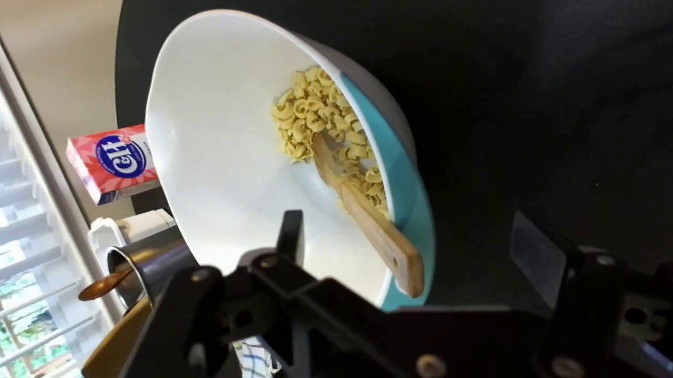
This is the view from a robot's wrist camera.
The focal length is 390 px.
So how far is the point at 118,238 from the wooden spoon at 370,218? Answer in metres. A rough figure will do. Approx. 0.65 metres.
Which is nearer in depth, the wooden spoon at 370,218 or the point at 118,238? The wooden spoon at 370,218.
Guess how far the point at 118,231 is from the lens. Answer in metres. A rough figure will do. Approx. 0.72 metres.
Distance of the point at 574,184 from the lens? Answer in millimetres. Approx. 311 millimetres.
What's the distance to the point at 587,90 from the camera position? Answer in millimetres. Approx. 286 millimetres.
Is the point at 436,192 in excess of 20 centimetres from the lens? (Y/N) Y.
